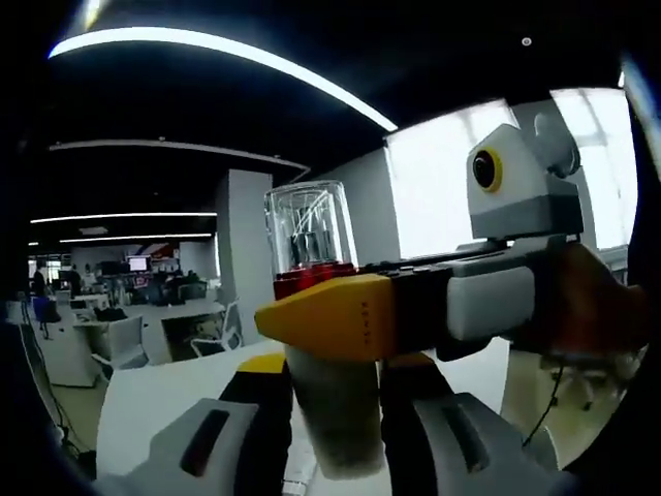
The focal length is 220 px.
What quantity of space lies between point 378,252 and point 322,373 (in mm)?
2773

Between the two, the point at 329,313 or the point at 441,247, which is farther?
the point at 441,247

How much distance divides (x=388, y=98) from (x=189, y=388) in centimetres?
304.6

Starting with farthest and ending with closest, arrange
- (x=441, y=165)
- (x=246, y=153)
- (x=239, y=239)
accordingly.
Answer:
1. (x=239, y=239)
2. (x=246, y=153)
3. (x=441, y=165)

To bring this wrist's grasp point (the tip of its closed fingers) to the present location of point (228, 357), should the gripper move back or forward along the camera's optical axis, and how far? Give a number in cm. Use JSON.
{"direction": "forward", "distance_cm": 78.2}

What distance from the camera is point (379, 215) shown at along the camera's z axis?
2.777m

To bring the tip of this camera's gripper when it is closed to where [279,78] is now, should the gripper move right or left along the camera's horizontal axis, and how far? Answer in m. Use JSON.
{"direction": "left", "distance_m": 0.577}

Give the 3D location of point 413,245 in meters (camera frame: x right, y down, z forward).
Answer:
(0.947, -0.028, 2.499)

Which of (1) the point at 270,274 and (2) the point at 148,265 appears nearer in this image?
(1) the point at 270,274

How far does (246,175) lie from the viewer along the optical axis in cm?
305.6

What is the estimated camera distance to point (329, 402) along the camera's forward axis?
76 mm

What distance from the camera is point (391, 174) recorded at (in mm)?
2653

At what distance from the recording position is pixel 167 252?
4.177 m

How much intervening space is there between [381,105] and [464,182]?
1359 mm

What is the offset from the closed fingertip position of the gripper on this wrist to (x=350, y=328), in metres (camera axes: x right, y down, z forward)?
(0.007, -0.027, -0.064)

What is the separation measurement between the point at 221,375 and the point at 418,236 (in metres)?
2.379

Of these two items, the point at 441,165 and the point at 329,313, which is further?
the point at 441,165

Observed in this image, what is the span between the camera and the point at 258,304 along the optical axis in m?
2.959

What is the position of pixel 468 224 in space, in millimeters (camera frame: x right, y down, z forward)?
(1447, -248, 2036)

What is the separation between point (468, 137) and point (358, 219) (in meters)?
1.823

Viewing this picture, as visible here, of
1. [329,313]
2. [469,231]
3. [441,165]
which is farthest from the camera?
[441,165]

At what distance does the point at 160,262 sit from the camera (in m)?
4.005

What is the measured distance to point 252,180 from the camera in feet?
10.222

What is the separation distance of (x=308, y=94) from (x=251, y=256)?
2.295 m

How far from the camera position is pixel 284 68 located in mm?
1077

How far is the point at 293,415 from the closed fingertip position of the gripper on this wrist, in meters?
0.581

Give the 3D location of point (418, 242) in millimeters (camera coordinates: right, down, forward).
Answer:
(998, -64, 2456)
